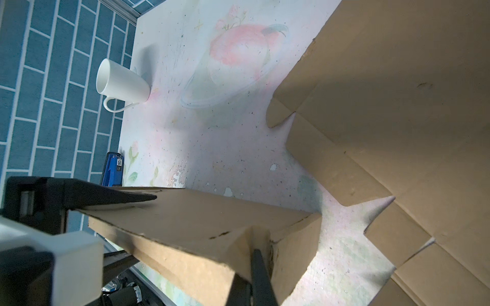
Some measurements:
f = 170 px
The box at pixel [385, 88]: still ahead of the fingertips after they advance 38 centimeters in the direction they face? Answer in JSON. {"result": false}
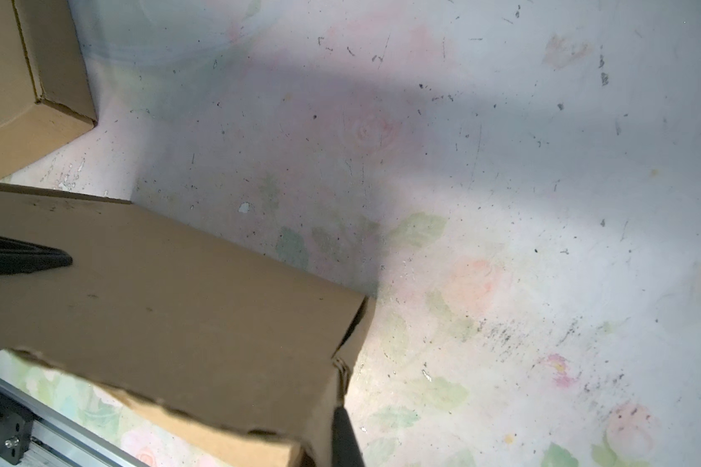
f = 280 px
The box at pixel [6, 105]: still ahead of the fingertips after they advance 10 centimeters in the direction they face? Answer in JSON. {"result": true}
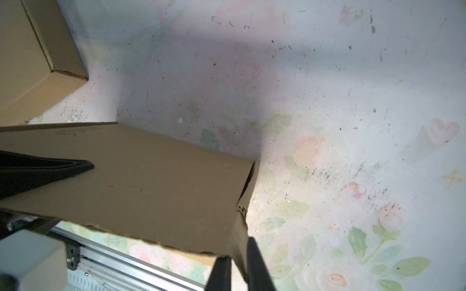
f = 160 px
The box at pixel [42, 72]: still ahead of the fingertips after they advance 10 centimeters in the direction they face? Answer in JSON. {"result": true}
